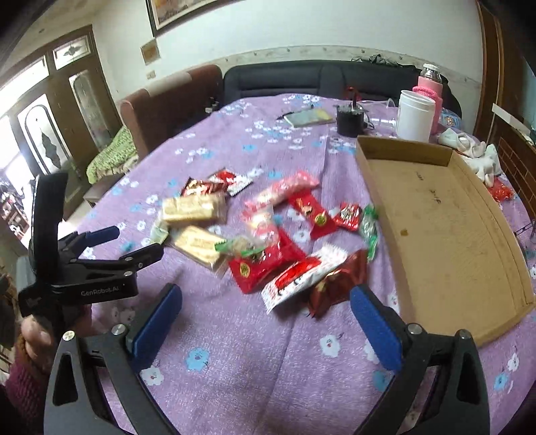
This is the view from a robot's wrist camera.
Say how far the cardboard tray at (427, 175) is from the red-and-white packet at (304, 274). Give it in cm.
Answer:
27 cm
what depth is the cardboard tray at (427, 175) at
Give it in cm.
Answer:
25 cm
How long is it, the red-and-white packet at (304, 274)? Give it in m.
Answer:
0.08 m
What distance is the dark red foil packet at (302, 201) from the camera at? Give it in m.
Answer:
0.24 m
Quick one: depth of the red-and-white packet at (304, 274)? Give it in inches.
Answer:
6 in
